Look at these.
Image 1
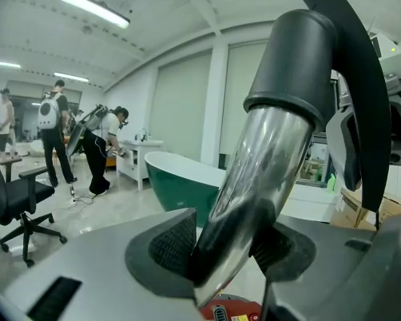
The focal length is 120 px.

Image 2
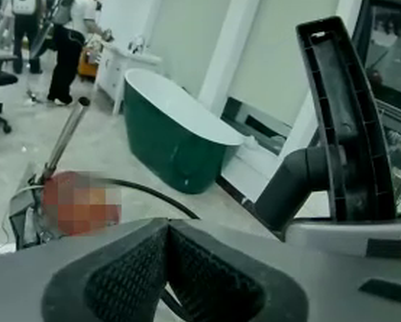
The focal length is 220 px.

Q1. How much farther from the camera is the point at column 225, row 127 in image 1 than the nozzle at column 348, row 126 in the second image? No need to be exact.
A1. 1.5 m

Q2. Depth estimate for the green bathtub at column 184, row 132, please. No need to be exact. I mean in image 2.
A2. 1.5 m

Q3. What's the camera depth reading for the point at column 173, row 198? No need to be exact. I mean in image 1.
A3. 1.2 m

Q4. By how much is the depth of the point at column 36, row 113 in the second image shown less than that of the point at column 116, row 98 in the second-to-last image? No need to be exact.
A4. 1.6 m

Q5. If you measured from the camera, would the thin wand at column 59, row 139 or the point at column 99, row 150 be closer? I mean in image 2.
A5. the thin wand at column 59, row 139

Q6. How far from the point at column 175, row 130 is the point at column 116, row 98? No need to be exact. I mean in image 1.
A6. 3.0 m

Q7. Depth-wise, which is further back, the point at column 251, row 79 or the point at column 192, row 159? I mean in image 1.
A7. the point at column 192, row 159

